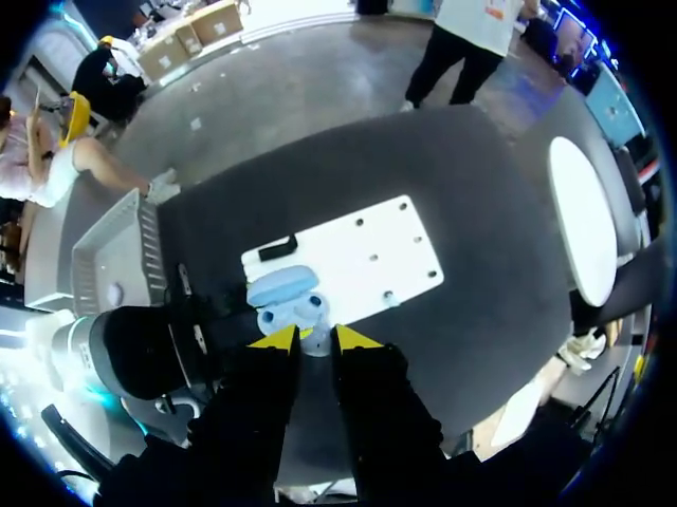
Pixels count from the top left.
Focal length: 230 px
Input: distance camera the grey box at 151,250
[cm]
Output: 32.8
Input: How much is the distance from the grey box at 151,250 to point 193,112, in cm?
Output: 175.7
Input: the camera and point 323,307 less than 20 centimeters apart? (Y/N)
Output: Y
